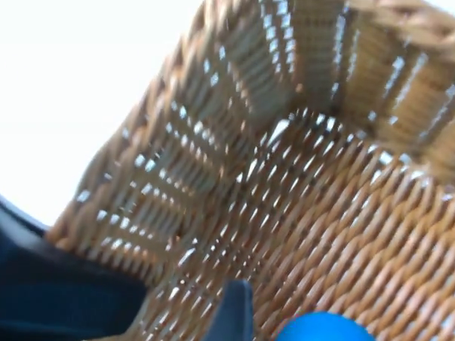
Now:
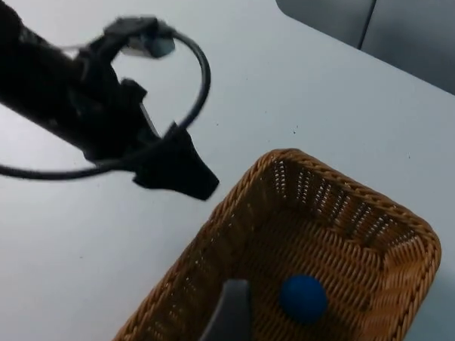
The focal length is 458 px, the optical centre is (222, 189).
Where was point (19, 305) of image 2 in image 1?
out of view
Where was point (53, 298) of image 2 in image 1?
out of view
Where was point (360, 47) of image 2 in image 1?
out of view
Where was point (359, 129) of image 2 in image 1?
out of view
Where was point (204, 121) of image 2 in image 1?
out of view
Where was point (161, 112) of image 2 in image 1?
out of view
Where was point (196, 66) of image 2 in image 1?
out of view
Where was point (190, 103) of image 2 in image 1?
out of view
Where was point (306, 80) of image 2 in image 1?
out of view
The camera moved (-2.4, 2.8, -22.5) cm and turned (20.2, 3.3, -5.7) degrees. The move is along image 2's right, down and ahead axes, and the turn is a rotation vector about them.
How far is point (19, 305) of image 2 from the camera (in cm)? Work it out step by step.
Same point in image 1: out of view, so can't triangulate
Depth ≈ 48.3 cm
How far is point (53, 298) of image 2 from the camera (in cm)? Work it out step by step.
Same point in image 1: out of view, so can't triangulate
Depth ≈ 48.7 cm
